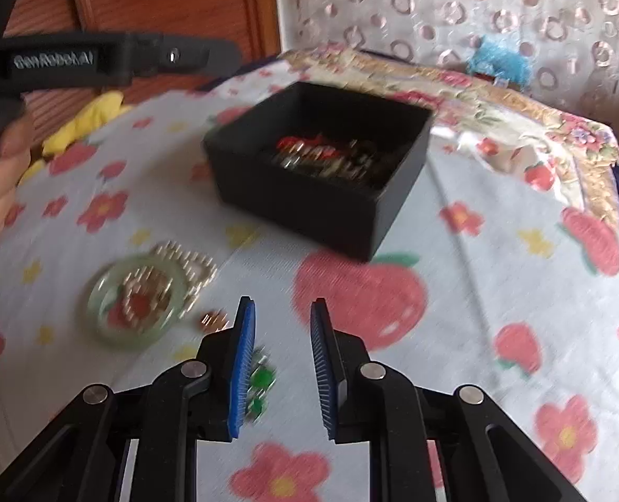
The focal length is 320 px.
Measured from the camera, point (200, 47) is 4.5 in away.
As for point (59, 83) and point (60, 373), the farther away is point (60, 373).
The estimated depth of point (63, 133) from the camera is 19.0 in.
